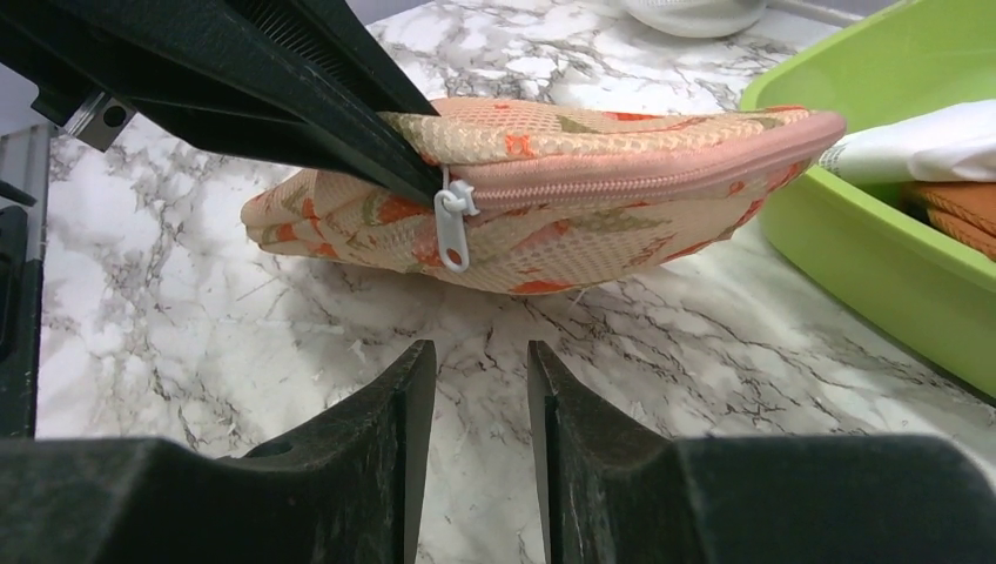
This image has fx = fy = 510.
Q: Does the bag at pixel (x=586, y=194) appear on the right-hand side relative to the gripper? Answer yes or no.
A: yes
